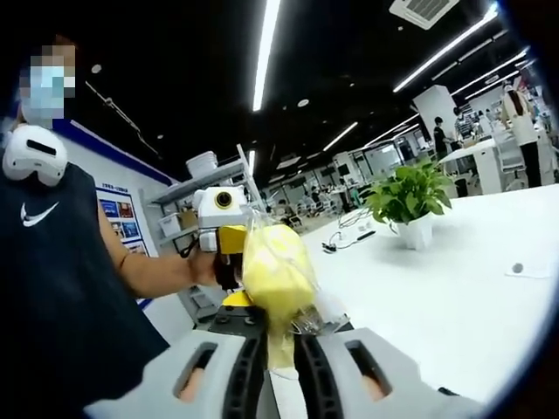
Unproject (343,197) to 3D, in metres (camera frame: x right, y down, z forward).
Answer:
(1.892, -0.249, 5.336)

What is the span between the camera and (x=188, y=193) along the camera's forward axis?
249.1 centimetres

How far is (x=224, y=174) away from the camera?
7.624ft

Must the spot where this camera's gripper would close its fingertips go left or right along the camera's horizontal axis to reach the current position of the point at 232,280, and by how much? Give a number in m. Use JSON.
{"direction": "left", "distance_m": 0.086}

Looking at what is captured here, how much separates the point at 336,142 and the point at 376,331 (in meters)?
5.64

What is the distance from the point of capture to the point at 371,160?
15.946ft

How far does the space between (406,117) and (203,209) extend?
5.81 metres

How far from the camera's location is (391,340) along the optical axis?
0.867ft

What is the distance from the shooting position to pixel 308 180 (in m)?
5.69

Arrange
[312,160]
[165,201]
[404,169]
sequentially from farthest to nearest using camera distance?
[312,160] → [165,201] → [404,169]

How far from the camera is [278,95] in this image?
2592 mm

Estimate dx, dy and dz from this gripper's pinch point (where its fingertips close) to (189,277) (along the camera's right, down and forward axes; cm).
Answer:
(-17.5, 7.3, 15.7)

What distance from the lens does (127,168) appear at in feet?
5.93

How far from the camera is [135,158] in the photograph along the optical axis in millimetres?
2109

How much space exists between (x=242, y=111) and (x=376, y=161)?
401.2 cm

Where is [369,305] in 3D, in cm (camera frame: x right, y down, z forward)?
(25.4, 28.4, 42.6)

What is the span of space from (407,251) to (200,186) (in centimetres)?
248.5

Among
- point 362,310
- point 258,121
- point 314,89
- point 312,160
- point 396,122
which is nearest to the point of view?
point 362,310

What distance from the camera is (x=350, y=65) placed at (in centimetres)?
214.7

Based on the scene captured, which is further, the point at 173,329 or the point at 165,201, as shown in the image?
the point at 165,201

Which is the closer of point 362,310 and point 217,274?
point 217,274

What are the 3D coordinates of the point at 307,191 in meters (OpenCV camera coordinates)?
(0.810, -0.446, 5.679)

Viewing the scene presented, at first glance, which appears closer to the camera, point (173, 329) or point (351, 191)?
point (173, 329)

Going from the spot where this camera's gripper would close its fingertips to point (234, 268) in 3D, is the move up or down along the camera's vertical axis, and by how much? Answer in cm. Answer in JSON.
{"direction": "down", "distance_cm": 3.6}

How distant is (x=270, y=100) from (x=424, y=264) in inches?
118.69

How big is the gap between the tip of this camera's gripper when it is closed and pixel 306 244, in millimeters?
1304

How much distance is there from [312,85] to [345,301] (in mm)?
3094
